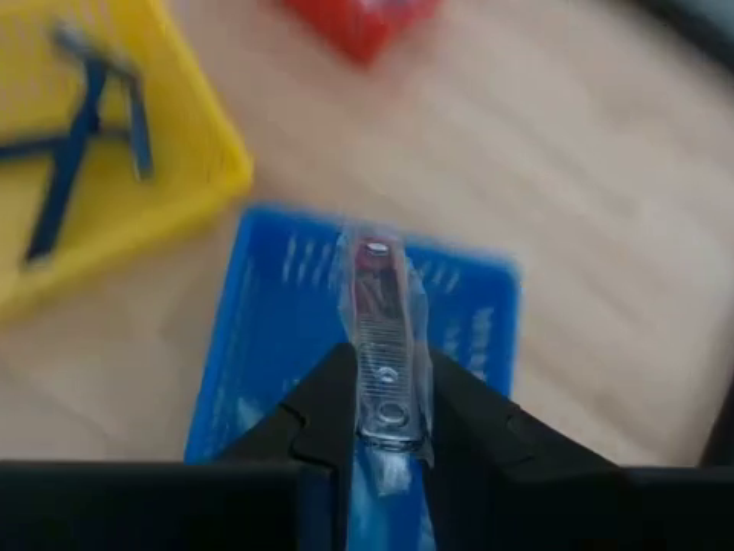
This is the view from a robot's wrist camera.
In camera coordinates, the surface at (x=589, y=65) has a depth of 32 centimetres.
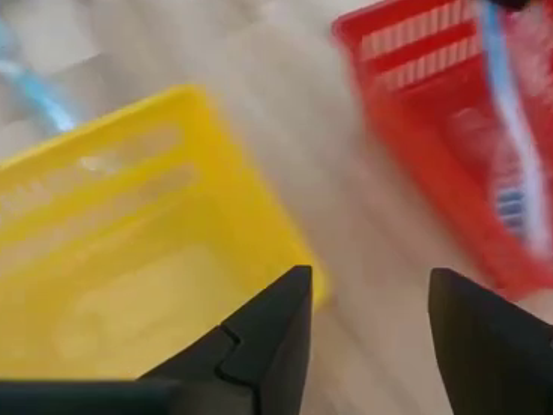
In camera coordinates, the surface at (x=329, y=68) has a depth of 29 centimetres.
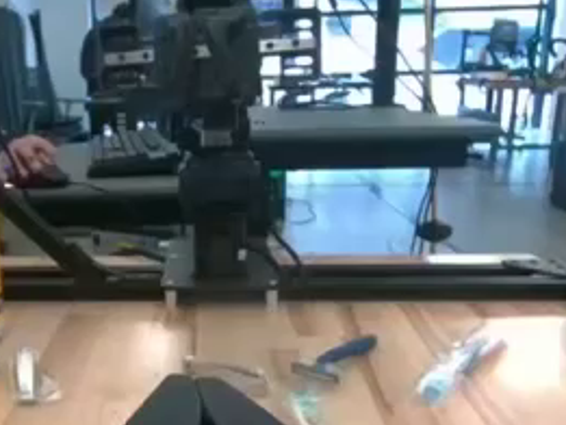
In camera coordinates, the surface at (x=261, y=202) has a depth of 75 centimetres.
